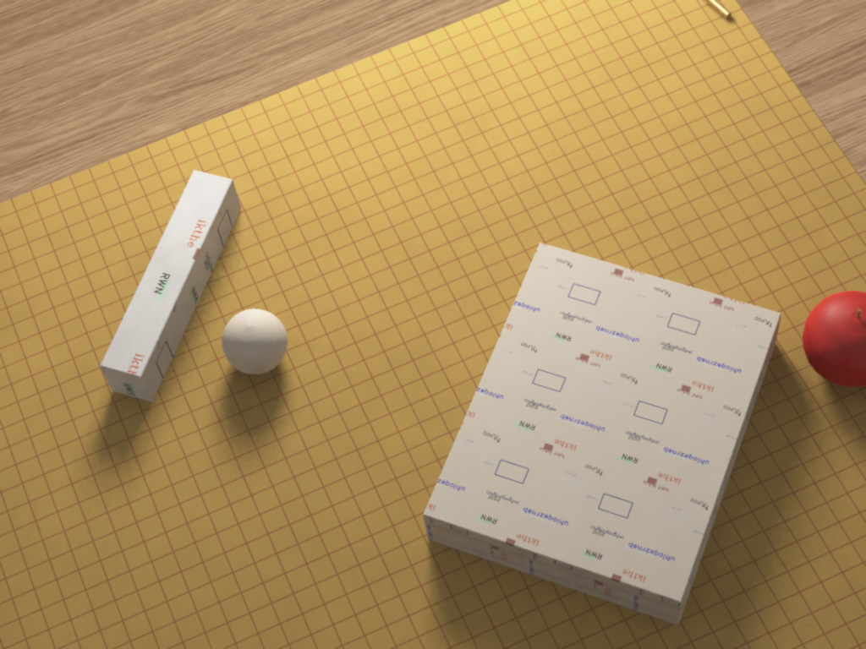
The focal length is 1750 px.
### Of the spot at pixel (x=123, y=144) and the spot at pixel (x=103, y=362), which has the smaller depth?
spot at pixel (x=103, y=362)

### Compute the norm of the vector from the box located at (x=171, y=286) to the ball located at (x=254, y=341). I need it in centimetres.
9

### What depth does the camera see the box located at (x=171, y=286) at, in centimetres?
146

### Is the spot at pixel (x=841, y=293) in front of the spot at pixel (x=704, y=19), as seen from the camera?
yes

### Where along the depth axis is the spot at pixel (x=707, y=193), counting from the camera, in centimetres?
152

